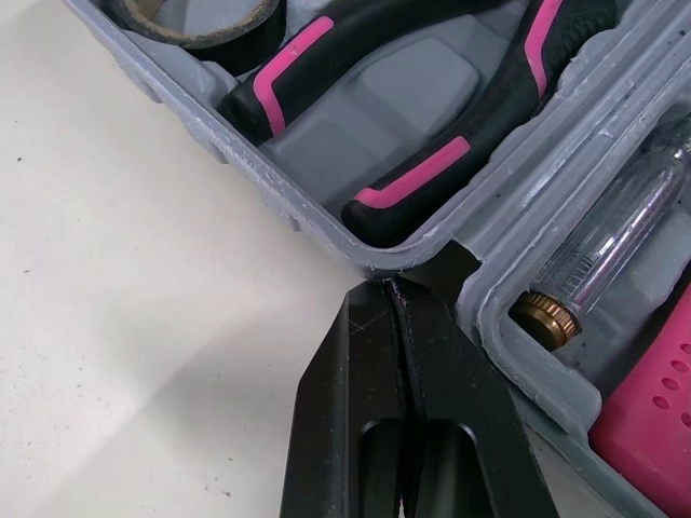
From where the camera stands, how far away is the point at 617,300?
99mm

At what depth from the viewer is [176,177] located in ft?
0.362

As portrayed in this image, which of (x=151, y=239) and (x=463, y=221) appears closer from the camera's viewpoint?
(x=463, y=221)

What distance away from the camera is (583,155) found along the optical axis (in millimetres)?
93

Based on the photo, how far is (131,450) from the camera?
0.093 m

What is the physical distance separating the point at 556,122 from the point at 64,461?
0.131m

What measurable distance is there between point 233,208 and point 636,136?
97 millimetres

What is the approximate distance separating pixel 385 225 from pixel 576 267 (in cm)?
4.3

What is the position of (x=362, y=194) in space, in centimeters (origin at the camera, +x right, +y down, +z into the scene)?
(0.4, -1.3, 8.9)

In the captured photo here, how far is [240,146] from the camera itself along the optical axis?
8.8 cm

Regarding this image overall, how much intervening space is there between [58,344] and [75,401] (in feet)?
0.046

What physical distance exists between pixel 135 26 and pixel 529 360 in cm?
11.2

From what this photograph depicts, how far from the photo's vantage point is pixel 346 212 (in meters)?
0.089

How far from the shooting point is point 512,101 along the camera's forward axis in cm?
9.7

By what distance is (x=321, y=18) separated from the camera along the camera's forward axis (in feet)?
0.336

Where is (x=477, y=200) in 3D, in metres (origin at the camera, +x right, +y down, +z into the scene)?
(0.028, -0.012, 0.087)

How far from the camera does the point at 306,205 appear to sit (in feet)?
0.273

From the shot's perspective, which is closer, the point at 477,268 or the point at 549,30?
the point at 477,268

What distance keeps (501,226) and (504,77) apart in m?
0.041

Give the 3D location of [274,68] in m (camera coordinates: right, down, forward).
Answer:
(-0.015, -0.044, 0.097)

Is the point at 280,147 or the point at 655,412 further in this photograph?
the point at 280,147
